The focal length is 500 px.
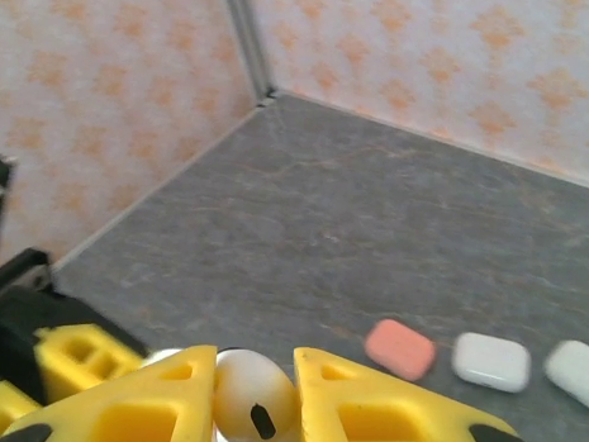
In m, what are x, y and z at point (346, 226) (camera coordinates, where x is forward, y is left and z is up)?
(0.619, -0.063, -0.005)

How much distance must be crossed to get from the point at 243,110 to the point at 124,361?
2.626 feet

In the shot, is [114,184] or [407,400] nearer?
[407,400]

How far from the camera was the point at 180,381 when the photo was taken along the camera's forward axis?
0.077 metres

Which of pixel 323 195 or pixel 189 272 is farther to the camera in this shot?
pixel 323 195

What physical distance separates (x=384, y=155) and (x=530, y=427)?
37.9 cm

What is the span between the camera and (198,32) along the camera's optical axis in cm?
79.2

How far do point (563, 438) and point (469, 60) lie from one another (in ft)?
1.359

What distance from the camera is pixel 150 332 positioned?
1.874 ft

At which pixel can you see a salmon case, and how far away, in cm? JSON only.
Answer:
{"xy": [402, 350], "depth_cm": 47.2}

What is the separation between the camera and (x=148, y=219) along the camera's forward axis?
71.3cm

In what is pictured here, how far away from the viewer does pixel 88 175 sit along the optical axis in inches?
29.57

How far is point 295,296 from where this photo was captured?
22.11 inches

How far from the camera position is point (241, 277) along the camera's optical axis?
59.8cm

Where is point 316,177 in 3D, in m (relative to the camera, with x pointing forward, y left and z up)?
(0.695, -0.029, 0.061)

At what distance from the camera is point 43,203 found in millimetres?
717

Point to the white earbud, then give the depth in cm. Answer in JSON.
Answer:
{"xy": [255, 409], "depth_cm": 8.6}

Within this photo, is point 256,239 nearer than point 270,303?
No

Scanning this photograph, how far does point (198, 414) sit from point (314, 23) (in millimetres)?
754
